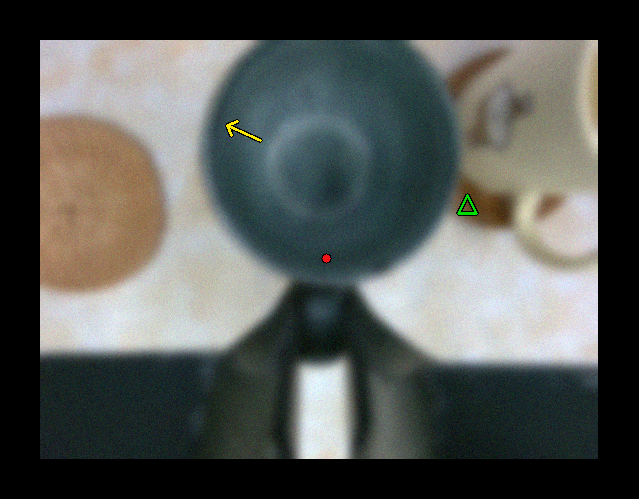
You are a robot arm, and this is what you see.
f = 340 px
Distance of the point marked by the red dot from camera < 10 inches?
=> Yes.
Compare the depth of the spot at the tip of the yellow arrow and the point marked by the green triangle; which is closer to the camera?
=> The nearer one is the spot at the tip of the yellow arrow.
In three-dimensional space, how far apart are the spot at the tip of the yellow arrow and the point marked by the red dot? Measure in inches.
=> That's roughly 2.1 inches.
